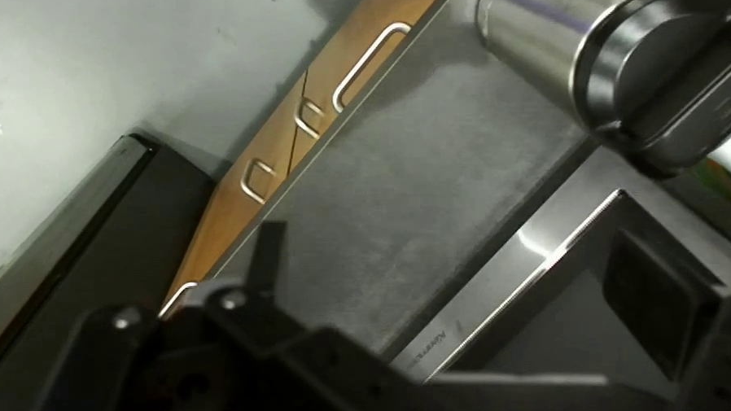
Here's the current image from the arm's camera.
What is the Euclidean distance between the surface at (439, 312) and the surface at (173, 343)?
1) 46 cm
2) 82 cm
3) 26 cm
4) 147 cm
1
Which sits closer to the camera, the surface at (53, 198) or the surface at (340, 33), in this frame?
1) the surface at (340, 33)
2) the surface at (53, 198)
1
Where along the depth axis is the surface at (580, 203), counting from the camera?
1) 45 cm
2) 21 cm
1
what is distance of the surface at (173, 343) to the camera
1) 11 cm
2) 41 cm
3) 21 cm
1
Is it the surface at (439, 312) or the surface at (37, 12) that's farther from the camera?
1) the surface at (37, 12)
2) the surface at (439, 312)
1
